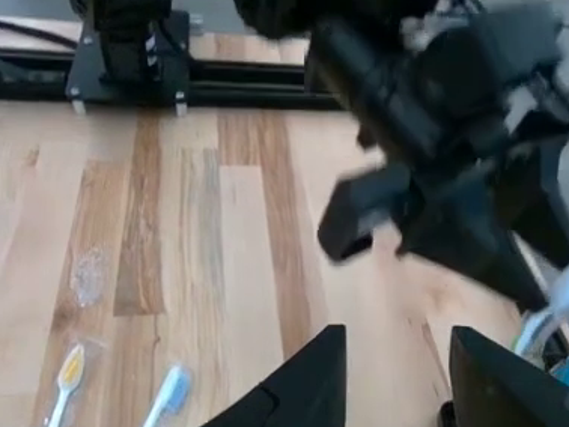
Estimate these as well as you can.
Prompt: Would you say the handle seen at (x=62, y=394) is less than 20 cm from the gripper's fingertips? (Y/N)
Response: N

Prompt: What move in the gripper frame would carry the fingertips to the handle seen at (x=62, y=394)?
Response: 21.4 cm left / 15.1 cm down / 18.9 cm forward

